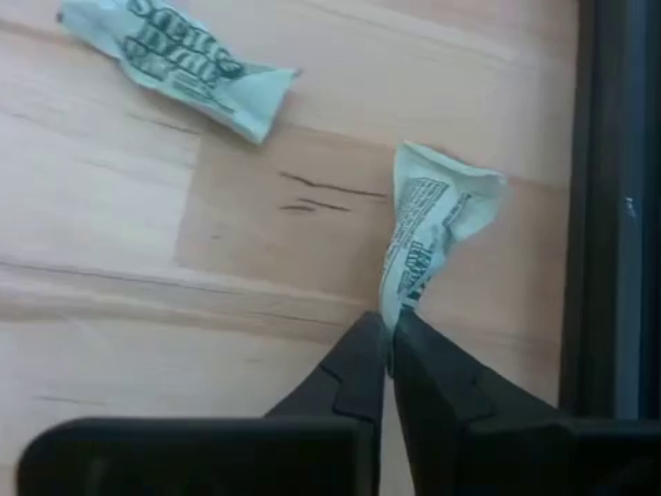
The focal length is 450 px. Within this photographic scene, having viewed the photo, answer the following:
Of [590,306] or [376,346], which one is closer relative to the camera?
[376,346]

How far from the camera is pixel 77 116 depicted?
0.11 meters

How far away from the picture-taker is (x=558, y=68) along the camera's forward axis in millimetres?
143

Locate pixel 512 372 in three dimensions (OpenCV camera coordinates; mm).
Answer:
(51, 35, 122)

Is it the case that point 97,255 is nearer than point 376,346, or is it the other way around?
point 376,346

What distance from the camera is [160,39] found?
113mm

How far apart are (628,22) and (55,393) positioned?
180 mm

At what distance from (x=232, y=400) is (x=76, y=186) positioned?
0.06m

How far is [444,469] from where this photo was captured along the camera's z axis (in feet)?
0.22

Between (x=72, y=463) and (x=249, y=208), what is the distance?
3.35 inches

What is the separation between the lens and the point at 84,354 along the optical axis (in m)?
0.10

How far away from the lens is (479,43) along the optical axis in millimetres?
139

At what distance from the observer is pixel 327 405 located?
62 mm

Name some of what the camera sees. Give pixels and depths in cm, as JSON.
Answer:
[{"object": "black frame rail", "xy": [620, 207], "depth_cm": 11.7}]

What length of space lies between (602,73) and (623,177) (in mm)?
36

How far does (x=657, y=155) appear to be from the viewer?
12.1 cm

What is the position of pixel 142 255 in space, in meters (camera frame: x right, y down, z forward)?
(-0.046, 0.002, 0.111)

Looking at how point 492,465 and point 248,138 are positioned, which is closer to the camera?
point 492,465
